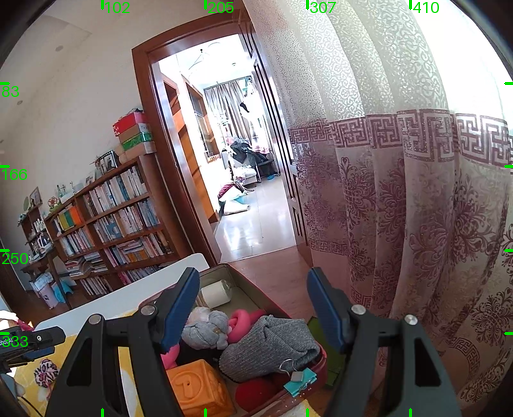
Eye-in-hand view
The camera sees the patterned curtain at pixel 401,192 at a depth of 227 millimeters.
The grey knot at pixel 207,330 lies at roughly 169 millimeters from the camera.
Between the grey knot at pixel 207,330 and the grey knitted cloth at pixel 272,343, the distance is 75 millimeters.
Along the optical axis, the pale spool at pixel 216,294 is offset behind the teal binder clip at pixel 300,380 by 180 millimeters.
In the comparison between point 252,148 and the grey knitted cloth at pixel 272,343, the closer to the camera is the grey knitted cloth at pixel 272,343.
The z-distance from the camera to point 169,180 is 1373 millimeters.
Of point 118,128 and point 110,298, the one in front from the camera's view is point 110,298.
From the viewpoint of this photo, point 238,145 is 4303 millimeters away.
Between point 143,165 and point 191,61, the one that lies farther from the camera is point 191,61.
